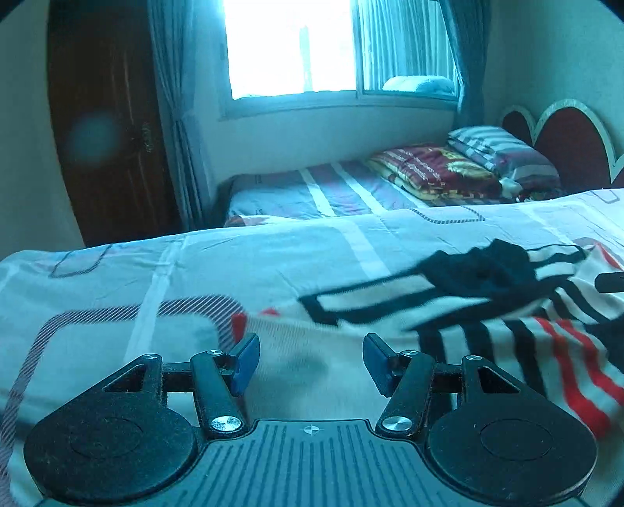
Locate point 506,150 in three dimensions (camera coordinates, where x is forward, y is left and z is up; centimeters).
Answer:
(121.1, -103.6, 64.0)

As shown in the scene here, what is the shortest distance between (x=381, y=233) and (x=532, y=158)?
4.845ft

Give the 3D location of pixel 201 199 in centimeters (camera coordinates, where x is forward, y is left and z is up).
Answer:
(153.8, 63.7, 39.9)

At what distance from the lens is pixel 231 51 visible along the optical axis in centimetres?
133.6

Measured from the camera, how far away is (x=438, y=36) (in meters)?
1.869

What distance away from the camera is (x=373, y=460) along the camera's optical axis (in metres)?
0.051

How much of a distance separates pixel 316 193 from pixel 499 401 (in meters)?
1.320

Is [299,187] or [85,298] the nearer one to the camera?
[85,298]

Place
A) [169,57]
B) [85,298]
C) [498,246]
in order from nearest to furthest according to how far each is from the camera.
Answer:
[85,298] < [498,246] < [169,57]

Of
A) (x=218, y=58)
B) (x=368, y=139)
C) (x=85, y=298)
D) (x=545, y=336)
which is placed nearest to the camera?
(x=545, y=336)

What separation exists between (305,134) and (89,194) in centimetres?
149.4

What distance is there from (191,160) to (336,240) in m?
1.423

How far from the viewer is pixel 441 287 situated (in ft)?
0.792

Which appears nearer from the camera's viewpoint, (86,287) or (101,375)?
(101,375)

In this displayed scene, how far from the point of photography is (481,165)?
52.66 inches

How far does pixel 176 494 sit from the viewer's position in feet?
0.130

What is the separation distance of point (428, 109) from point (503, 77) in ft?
2.494

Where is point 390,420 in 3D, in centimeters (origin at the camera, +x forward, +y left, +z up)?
(6.5, -2.0, -3.8)

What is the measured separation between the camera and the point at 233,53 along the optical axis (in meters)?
1.349

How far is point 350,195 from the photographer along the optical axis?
4.166 ft

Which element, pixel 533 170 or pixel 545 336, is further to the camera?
pixel 533 170

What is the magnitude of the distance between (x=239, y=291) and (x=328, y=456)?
216mm

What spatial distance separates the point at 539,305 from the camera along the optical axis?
0.206 m
